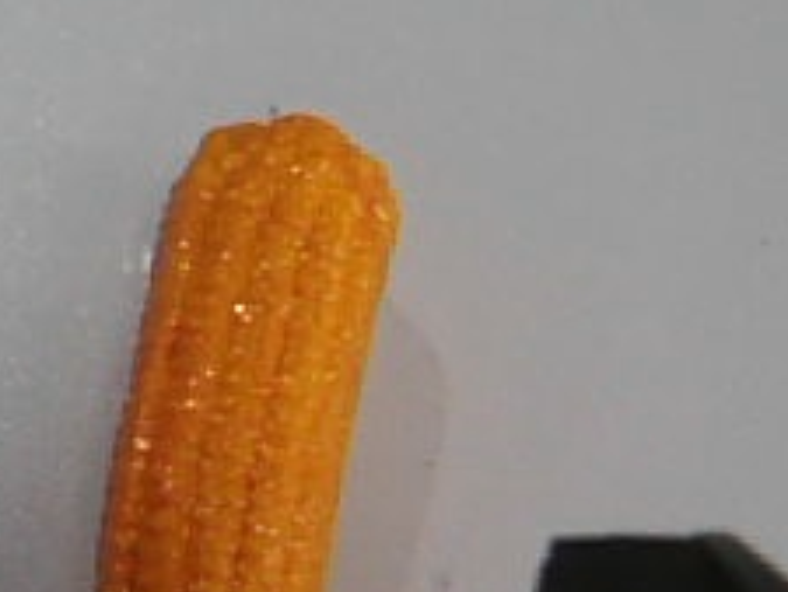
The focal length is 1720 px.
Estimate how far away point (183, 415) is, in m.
0.31
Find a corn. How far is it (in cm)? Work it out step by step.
Location: (281, 218)
Endpoints: (116, 451), (339, 497)
Apparent span = sqrt((339 - 116)^2 + (497 - 451)^2) = 228 px
Physical span: about 4.1 cm
Depth = focal length * physical span / apparent span = 1720 * 4.1 / 228 = 30.9 cm
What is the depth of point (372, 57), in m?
0.40
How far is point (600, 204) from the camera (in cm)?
37.3
